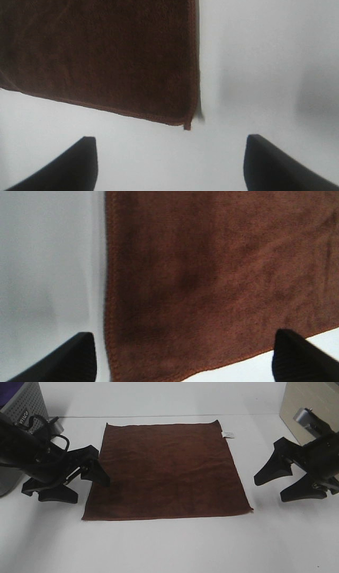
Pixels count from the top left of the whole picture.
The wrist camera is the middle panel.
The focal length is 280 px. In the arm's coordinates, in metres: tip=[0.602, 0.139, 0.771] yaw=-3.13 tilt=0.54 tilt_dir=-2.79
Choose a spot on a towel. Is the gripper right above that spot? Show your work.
Towel: pixel (231, 254)
Spot straight below the gripper: (146, 322)
Gap right in the picture ≈ 0.059 m
Gap up in the picture ≈ 0.034 m
Picture right, in the arm's axes = (cos(yaw), sin(yaw)) = (cos(-3.13), sin(-3.13)) = (-1.000, -0.012)
Picture up, in the arm's axes = (-sin(yaw), cos(yaw)) = (0.012, -1.000)
Move = gap right · picture right + gap up · picture up = 0.059 · (-1.000, -0.012) + 0.034 · (0.012, -1.000) = (-0.059, -0.035) m
Target = tip + move = (0.602, 0.139) + (-0.059, -0.035) = (0.543, 0.104) m
Length of the move = √((-0.059)² + (-0.035)²) = 0.069 m
Lined up (within 0.02 m)? 0.069 ≥ 0.02, so no
